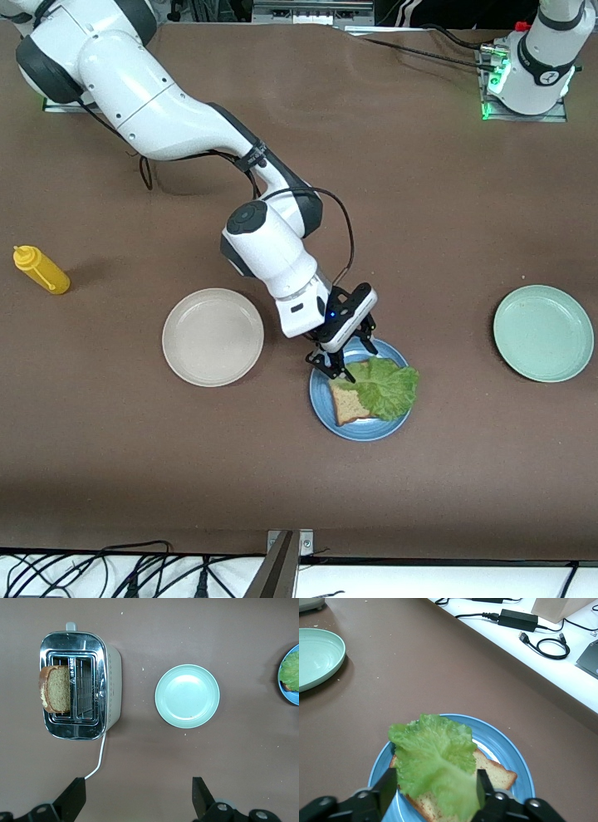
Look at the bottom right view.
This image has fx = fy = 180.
Looking down the gripper's axis, the fingertips are behind the blue plate @ (519, 759) by 7.3 centimetres.
Looking down the gripper's axis, the fingertips are behind the frilly green lettuce leaf @ (432, 754) by 4.5 centimetres.
You point straight at the frilly green lettuce leaf @ (432, 754) after moving 0.9 centimetres left and 0.4 centimetres up.
